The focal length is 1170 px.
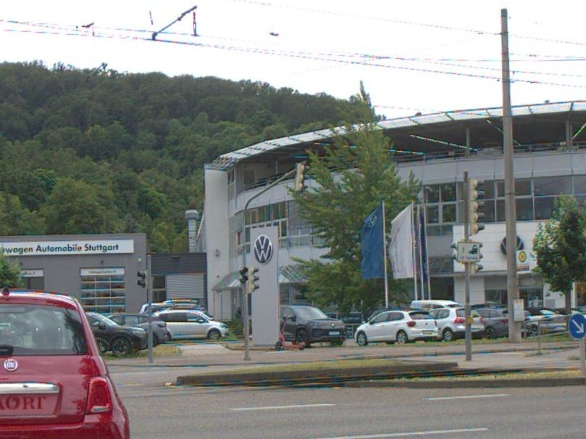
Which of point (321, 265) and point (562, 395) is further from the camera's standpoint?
point (321, 265)

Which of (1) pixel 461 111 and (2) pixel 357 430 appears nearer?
(2) pixel 357 430

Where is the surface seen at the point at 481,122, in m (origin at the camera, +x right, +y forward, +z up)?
(12.20, 77.47, 5.94)

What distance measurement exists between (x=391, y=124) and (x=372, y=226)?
12.3 metres

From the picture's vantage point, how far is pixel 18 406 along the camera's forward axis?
281 inches

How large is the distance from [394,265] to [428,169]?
36.2 ft

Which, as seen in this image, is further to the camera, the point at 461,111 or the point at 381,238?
the point at 461,111

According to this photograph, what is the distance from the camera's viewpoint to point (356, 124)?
71094 mm

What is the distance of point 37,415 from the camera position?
281 inches

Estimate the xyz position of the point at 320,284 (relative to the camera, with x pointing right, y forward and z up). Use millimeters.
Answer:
(1574, 67738, -3593)

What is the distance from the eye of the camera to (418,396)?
17.3 metres

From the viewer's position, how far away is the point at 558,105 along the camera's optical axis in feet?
235

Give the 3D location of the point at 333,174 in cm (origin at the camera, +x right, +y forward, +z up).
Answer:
(272, 8034, 288)

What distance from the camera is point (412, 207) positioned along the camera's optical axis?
6700 cm

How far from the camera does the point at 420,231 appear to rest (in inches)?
2712

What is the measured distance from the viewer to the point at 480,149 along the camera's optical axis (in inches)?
2979

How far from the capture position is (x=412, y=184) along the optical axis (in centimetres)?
7139

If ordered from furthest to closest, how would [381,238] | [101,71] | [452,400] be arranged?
[381,238] → [101,71] → [452,400]

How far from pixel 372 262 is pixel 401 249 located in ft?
7.58

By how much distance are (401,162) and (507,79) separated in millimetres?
29127

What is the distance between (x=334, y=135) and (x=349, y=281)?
8530 mm

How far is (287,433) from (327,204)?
57026mm

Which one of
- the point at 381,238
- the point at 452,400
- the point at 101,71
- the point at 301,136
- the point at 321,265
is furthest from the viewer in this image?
the point at 301,136
